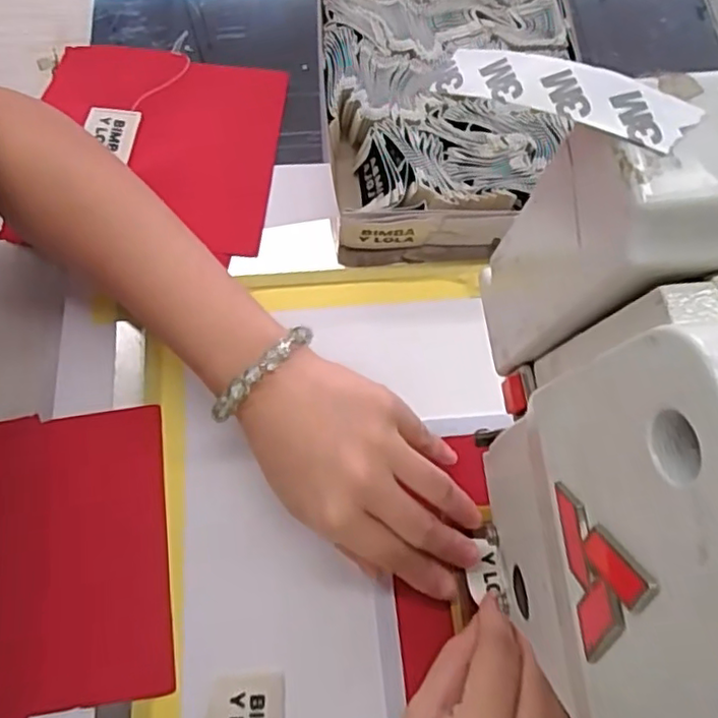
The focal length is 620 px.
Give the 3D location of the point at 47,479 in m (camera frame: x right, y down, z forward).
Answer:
(-0.179, 0.067, 0.362)

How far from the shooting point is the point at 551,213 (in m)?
0.177

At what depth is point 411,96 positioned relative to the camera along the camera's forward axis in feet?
1.233

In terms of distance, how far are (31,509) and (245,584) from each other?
0.130 metres

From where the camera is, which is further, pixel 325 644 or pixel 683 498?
pixel 325 644

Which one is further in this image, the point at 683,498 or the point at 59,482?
the point at 59,482

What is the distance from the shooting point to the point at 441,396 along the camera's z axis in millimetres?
373

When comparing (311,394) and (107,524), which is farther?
(107,524)

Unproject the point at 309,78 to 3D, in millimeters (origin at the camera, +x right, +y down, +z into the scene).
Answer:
(-35, -198, 413)

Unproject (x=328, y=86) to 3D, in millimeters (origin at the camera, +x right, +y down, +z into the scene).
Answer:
(-19, -173, 373)

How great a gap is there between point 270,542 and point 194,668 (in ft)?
0.220

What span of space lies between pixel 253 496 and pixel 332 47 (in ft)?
0.918

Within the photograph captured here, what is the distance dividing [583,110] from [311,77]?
325 millimetres

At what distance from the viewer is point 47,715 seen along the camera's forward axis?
329mm

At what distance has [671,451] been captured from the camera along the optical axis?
0.135m

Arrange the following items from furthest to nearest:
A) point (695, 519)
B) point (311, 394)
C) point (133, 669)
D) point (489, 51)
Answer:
point (489, 51) → point (133, 669) → point (311, 394) → point (695, 519)

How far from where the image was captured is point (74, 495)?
0.362 metres

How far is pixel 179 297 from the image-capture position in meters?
0.303

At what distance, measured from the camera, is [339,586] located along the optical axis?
1.137 feet

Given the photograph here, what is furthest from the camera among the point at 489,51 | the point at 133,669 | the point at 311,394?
the point at 489,51

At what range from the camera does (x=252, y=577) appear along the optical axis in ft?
1.143

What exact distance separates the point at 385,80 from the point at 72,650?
1.199ft

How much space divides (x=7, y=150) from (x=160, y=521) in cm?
21.4
